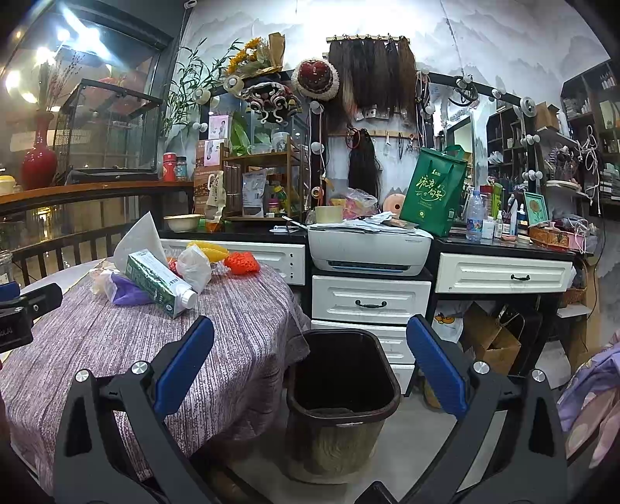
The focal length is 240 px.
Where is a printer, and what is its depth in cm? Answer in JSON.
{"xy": [370, 248], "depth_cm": 73.8}
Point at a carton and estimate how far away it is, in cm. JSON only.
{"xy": [159, 281], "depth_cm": 29.4}
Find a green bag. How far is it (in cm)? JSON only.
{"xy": [434, 194], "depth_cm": 76.7}
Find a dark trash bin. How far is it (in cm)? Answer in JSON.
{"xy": [341, 392], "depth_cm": 62.1}
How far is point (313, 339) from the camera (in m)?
0.587
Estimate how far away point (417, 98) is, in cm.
88.5
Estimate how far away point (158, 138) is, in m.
1.057
